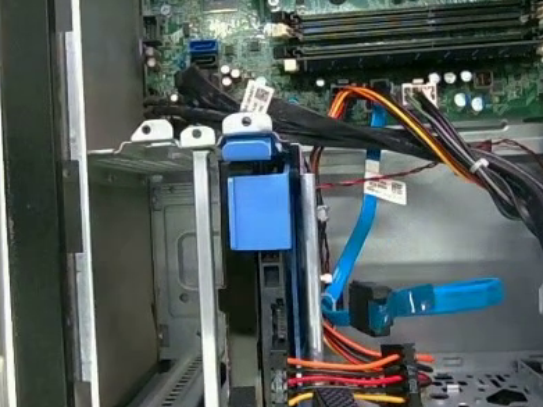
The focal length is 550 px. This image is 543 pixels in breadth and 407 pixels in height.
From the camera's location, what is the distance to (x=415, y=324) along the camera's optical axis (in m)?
0.349

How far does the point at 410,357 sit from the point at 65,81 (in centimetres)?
15.7

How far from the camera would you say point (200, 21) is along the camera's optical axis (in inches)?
13.27

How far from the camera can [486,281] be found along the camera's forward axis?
0.709 feet

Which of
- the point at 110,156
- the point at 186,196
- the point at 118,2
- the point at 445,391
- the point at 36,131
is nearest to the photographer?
the point at 36,131

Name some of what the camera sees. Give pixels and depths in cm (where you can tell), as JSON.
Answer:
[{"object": "blue data cable", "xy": [421, 303]}, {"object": "disk", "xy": [257, 279], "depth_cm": 20.0}]

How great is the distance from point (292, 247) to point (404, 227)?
0.168m

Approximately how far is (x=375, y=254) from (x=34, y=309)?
0.221 metres

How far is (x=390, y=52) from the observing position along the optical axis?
300 millimetres

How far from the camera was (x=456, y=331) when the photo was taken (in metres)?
0.347

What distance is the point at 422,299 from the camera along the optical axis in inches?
8.48

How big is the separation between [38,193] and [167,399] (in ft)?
0.417

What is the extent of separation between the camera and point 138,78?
0.319 metres

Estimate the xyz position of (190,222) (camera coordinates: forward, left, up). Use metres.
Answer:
(0.352, 0.052, -0.012)

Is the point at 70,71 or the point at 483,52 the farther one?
the point at 483,52

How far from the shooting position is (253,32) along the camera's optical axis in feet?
1.100

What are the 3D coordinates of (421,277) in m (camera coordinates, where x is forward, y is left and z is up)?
(0.348, -0.093, -0.046)

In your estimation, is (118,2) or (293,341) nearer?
(293,341)
